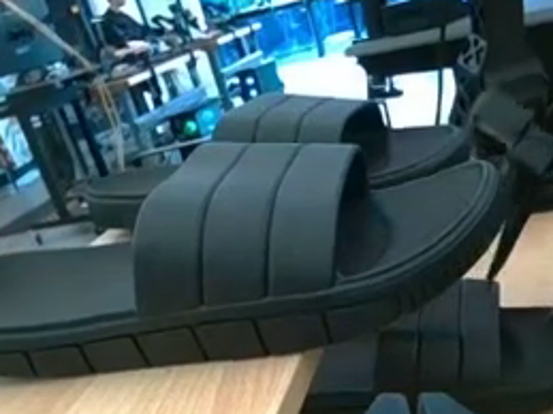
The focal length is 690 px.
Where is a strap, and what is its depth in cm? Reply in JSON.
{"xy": [238, 223], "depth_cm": 25.9}
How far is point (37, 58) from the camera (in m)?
4.25
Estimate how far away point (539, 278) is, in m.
0.59
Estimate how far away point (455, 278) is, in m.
0.26
